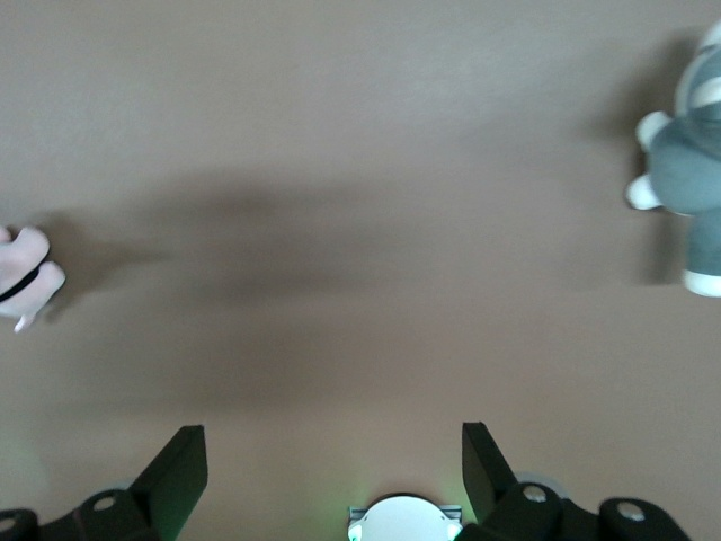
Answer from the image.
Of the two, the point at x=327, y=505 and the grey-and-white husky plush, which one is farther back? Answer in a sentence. Given the point at x=327, y=505 and the grey-and-white husky plush, the farther one from the lens is the point at x=327, y=505.
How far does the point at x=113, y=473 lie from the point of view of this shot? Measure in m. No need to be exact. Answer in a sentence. The point at x=113, y=473 has a depth from the camera of 0.73 m.
